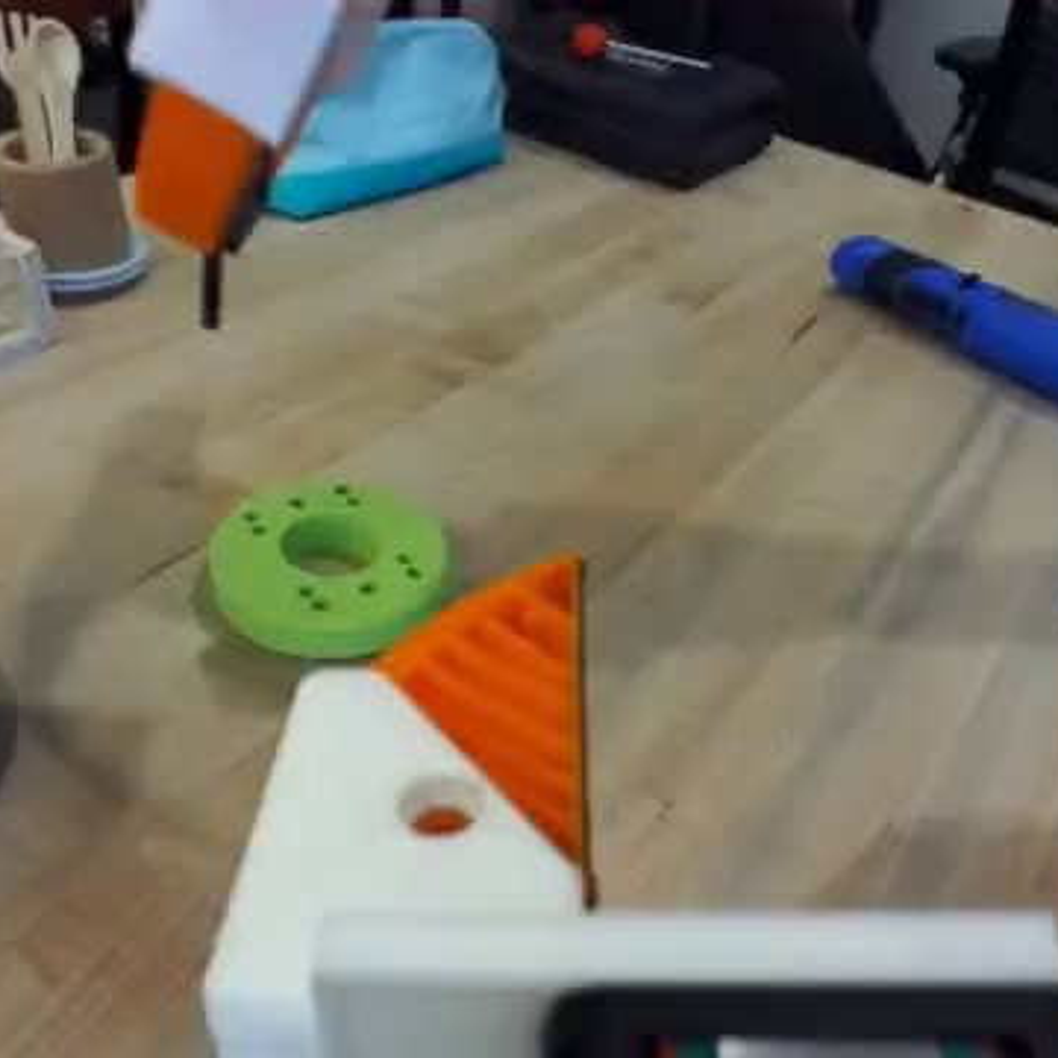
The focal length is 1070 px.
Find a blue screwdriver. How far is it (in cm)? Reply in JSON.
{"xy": [994, 318], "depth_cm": 61.5}
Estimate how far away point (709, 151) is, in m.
0.813
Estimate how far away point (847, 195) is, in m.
0.850
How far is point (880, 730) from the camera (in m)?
0.394
